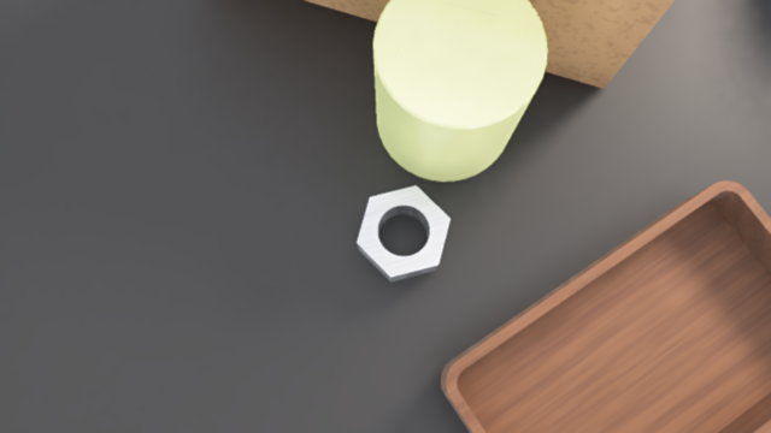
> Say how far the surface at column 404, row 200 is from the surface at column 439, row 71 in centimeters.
6
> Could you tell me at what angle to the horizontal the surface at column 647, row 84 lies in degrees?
0
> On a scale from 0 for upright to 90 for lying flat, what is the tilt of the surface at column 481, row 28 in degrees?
90
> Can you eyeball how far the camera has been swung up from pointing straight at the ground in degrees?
12
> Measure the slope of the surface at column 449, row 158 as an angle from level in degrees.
90
